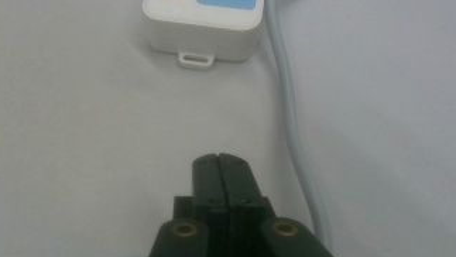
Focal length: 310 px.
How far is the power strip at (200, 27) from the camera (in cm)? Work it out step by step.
Physical span ≈ 6.8 cm
Endpoints: (146, 27), (261, 27)
Span in pixels = 261 − 146 = 115 px
Depth = focal length × physical span / span in pixels = 310 × 6.8 / 115 = 18.3 cm
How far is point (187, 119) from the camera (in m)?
0.183
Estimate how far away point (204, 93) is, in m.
0.190
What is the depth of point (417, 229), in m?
0.158
